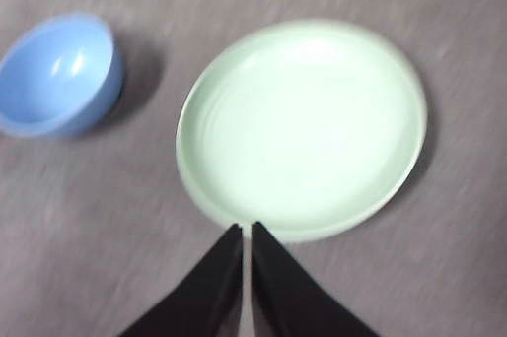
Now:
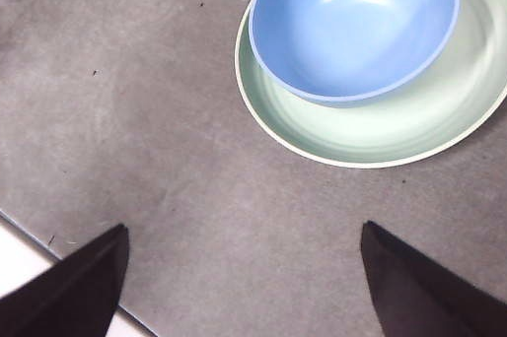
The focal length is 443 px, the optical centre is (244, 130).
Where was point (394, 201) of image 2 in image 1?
[332, 266]
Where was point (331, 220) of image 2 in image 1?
hidden
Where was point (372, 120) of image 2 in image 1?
[305, 192]
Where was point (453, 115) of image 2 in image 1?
[373, 182]
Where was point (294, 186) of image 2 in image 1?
hidden
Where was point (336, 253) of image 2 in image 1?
hidden
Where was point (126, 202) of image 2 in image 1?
[78, 296]
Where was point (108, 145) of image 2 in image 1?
[58, 240]
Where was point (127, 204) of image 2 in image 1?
[79, 298]
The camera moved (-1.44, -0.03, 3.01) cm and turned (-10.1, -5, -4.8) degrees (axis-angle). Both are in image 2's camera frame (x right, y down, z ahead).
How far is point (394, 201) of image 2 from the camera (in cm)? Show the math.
In image 1: (332, 266)
Lens distortion: small
Corrected for the turn = (332, 266) rotated by (10.1, 5, 4.8) degrees = (360, 194)
Disparity in x = 360 - 394 = -34 px
Pixels from centre = 360 - 244 = 116 px
Depth = (focal length * move right - pixels from centre * move ahead) / disparity = (443 * (-1.44) - 116 * 3.01) / (-34) = (-637.92 - 349.16) / (-34) = -987.08 / (-34) = 29.0 cm
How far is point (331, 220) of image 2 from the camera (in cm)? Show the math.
In image 1: hidden, so can't triangulate
Depth ~ 30.9 cm
